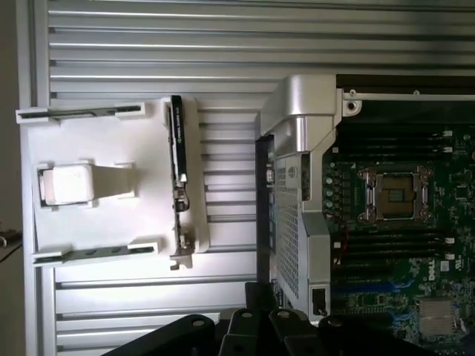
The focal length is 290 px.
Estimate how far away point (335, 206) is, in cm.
37.1
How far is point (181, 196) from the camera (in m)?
0.300
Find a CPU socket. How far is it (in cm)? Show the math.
Location: (396, 193)
Endpoints: (394, 167), (394, 220)
Size in the image = 220 - 167 = 53 px
Physical size: about 6.9 cm
Depth = focal length * physical size / size in the image = 290 * 6.9 / 53 = 37.8 cm
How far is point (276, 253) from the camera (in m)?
0.326
